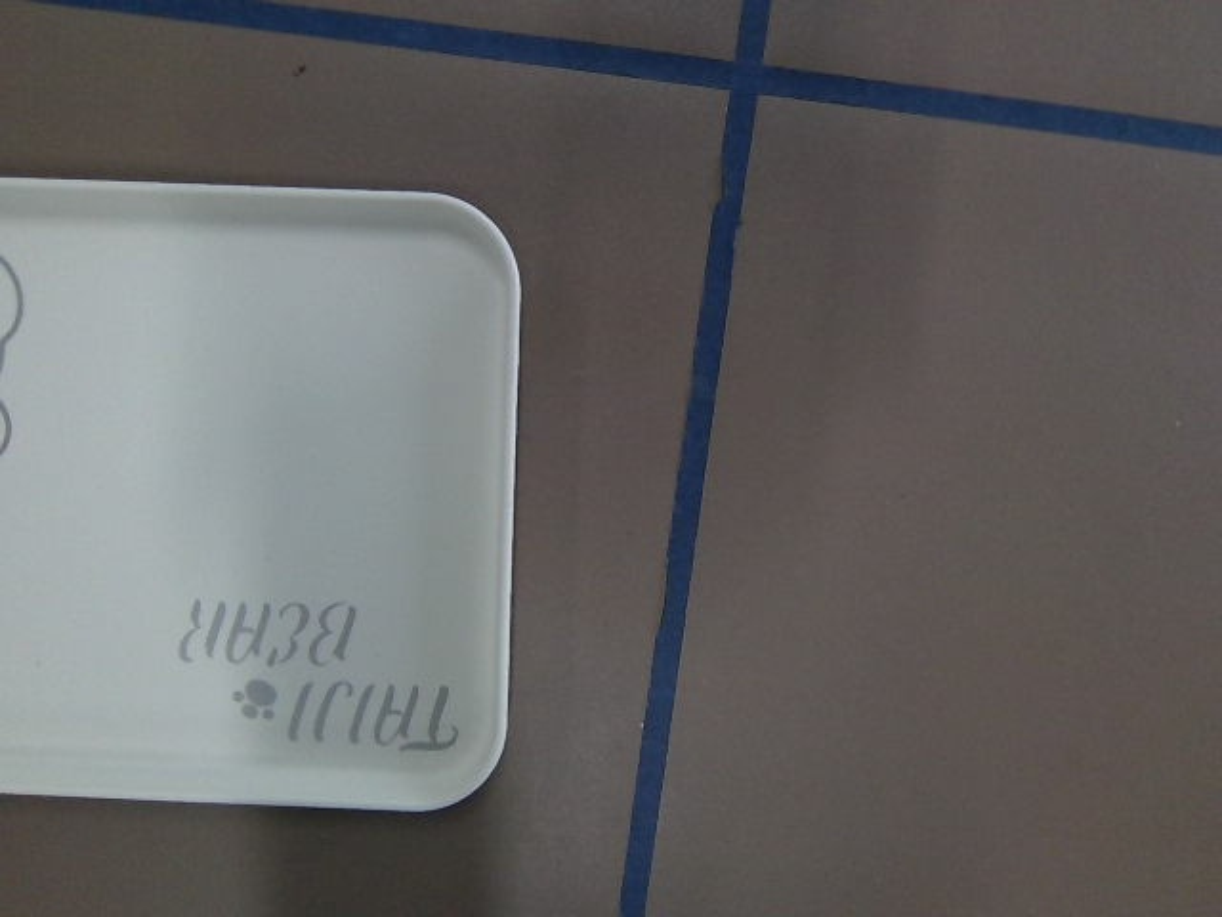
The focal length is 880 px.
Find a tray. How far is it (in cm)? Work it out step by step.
Position in the image: (260, 381)
Edge pixels: (243, 801), (261, 188)
Span in pixels = √((261 − 243)² + (801 − 188)²) = 613 px
Real span ≈ 22.6 cm
Depth = focal length × real span ÷ span in pixels = 880 × 22.6 ÷ 613 = 32.4 cm
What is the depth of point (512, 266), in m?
0.318
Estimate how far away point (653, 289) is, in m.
0.324
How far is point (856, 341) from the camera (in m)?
0.327
